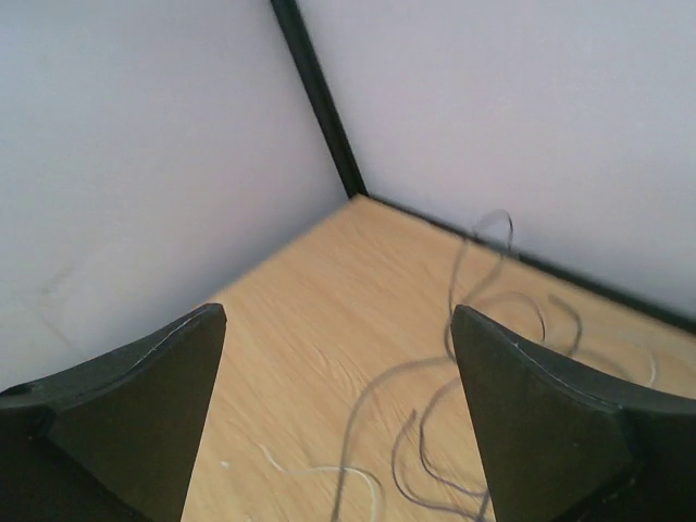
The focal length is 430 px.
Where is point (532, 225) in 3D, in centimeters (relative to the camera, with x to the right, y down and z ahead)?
(21.6, -4.5, 50.7)

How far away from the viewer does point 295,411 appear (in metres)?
0.45

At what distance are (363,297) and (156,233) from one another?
34.7 cm

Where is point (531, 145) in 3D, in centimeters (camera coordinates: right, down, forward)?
(18.6, -12.2, 43.8)

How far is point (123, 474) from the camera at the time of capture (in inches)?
3.33

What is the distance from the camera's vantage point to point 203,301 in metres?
0.73

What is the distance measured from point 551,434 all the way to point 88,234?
0.68 meters

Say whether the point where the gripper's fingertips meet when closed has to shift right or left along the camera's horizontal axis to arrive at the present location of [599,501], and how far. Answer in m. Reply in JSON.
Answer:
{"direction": "right", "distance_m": 0.045}

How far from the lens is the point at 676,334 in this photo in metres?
0.37

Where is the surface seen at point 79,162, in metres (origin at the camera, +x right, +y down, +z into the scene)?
(-0.368, -0.138, 0.575)

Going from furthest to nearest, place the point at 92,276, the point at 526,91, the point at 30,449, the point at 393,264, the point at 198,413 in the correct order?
1. the point at 92,276
2. the point at 393,264
3. the point at 526,91
4. the point at 198,413
5. the point at 30,449

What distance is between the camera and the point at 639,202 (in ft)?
1.24

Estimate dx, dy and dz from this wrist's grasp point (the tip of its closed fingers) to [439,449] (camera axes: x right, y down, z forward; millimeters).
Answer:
(83, 143, 220)

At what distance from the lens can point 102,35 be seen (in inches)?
21.26

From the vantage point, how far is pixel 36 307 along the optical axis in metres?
0.60

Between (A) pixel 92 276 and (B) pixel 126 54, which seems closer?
(B) pixel 126 54

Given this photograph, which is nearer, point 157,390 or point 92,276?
point 157,390

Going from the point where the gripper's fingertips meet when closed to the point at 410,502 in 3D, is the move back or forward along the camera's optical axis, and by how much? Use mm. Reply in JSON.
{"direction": "forward", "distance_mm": 194}

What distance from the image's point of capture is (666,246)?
0.38 meters

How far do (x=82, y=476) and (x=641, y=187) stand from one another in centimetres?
43.4

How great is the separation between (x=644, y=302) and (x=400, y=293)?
258 millimetres

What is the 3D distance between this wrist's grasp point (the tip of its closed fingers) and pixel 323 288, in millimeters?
453

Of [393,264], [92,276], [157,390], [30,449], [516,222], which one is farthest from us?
[92,276]

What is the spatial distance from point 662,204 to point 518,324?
0.17 m

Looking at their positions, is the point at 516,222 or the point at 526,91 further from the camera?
the point at 516,222

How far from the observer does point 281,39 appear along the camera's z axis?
0.66m

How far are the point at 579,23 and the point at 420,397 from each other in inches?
13.68
